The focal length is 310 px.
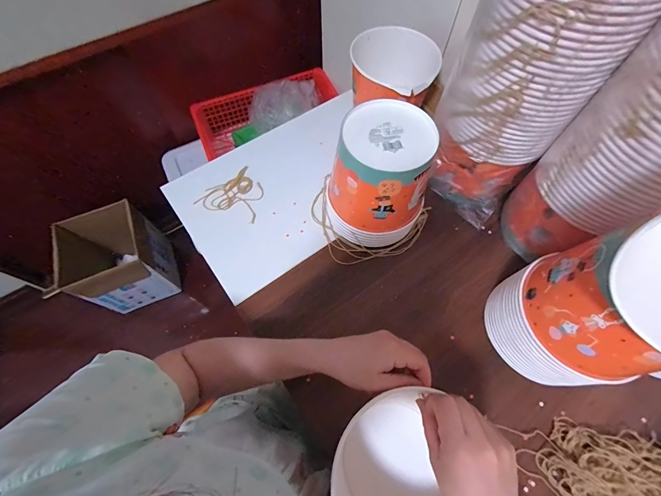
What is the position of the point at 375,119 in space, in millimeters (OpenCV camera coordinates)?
(63, -182, 436)

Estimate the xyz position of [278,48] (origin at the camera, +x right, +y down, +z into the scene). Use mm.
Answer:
(-169, -654, 1012)

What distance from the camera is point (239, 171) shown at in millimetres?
591

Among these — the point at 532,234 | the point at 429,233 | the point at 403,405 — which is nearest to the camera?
the point at 403,405

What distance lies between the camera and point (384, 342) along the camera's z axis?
1.042ft

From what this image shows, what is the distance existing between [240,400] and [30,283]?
3.474ft

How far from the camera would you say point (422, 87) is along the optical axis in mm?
531

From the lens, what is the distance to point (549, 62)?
32.1cm

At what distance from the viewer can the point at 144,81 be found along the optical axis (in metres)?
0.828

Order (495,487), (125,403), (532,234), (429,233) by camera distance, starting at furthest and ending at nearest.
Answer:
(429,233)
(532,234)
(125,403)
(495,487)

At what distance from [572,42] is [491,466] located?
0.388 metres

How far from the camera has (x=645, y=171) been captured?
31.0cm

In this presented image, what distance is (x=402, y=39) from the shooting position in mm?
622

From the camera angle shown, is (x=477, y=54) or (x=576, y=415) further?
(x=576, y=415)

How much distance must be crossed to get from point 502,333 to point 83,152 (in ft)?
3.669

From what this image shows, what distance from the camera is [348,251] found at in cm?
53.1

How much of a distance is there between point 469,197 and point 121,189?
111.6cm

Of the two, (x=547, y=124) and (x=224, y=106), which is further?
(x=224, y=106)

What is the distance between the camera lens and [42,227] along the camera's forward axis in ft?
3.317

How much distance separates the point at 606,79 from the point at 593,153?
78mm

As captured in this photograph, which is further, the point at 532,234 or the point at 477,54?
the point at 532,234

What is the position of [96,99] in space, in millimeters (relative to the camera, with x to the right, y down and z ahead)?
(-583, -370, 770)

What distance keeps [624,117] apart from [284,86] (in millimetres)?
882
